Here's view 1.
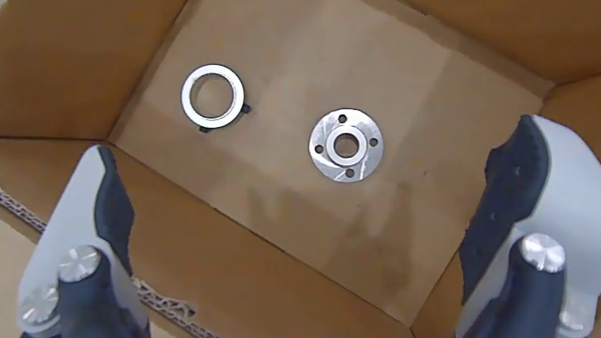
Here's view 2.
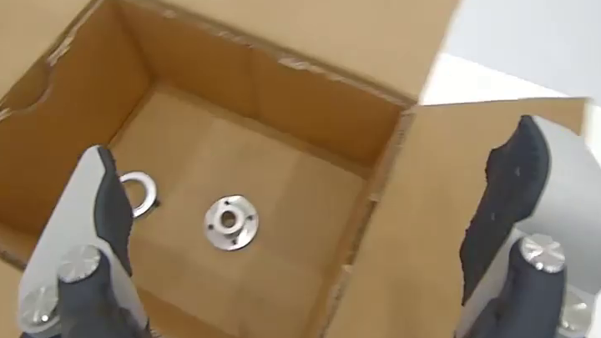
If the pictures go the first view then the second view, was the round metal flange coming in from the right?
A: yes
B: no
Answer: A
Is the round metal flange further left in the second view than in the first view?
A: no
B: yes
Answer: B
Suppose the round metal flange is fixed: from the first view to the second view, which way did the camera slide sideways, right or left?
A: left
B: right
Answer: B
